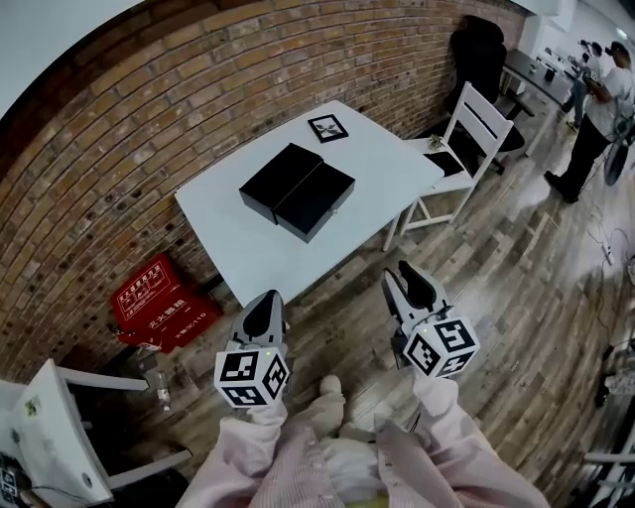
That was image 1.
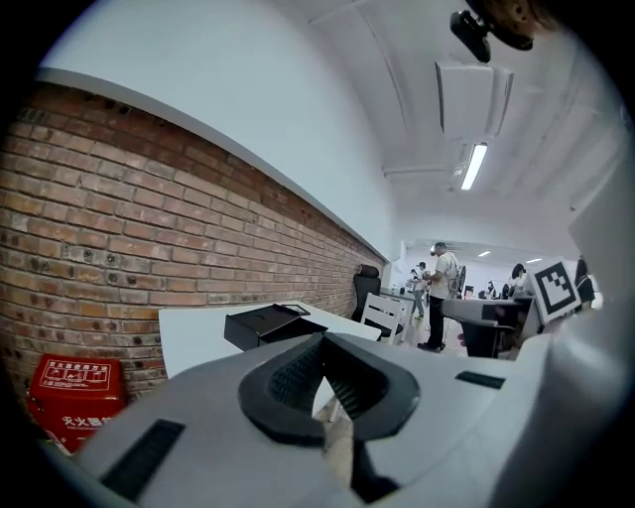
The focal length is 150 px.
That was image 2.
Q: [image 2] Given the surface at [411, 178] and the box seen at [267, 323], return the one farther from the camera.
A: I'd go with the surface at [411, 178].
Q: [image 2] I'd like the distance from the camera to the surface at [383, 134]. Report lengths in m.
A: Roughly 1.79 m from the viewpoint.
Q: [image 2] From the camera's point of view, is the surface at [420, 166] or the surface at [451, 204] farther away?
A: Farther: the surface at [451, 204]
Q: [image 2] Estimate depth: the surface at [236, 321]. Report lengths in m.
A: 0.37 m, roughly.
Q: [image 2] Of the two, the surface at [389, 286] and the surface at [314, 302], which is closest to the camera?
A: That's the surface at [314, 302].
